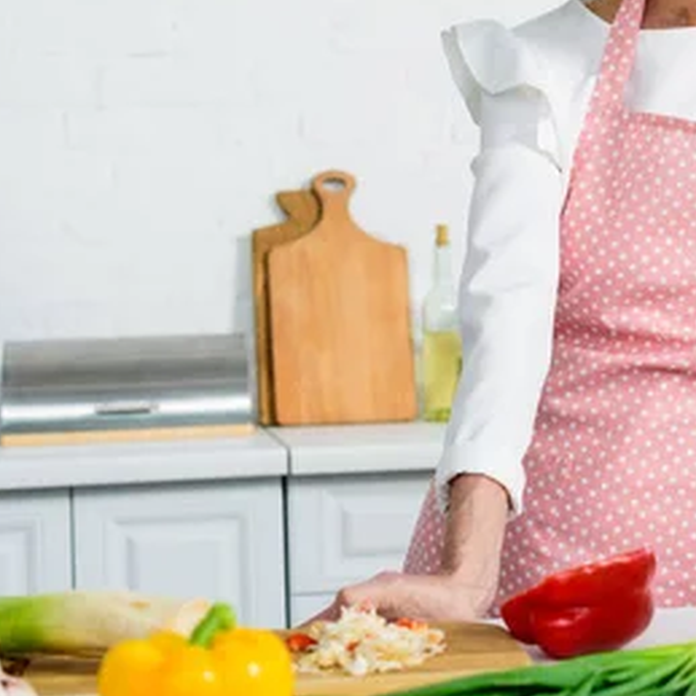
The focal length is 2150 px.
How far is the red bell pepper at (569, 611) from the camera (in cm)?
162.3
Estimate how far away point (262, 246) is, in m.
3.62
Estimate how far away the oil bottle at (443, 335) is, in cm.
358.2
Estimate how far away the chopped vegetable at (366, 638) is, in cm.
149.1
